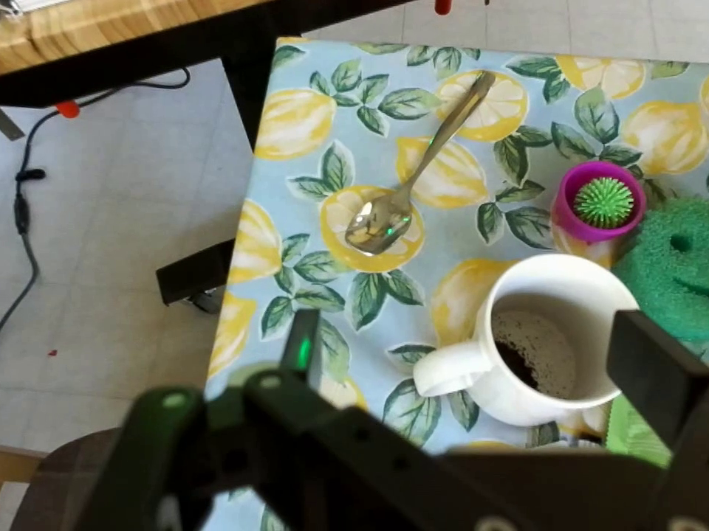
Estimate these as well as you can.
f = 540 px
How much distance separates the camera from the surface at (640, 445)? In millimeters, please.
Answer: 332 millimeters
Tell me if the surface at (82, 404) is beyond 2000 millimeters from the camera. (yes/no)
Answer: no
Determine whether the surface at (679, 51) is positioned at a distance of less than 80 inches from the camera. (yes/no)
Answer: yes
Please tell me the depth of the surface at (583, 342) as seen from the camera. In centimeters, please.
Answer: 34.5 centimeters
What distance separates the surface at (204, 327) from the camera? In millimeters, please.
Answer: 1141 millimeters
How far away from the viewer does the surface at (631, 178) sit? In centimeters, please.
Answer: 38.6 centimeters
